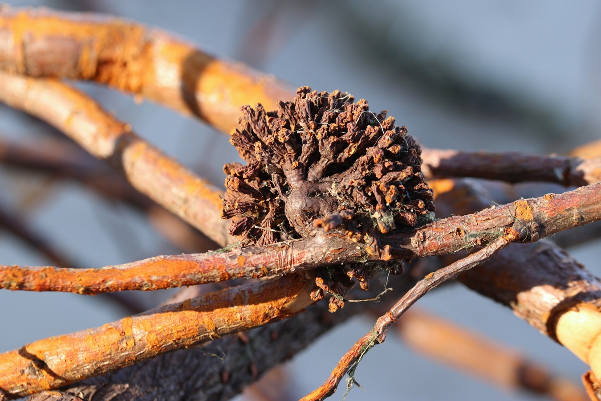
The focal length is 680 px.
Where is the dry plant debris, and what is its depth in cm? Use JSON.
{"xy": [324, 178], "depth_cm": 16.4}
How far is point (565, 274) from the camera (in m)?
0.197
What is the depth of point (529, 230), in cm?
16.0
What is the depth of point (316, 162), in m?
0.165
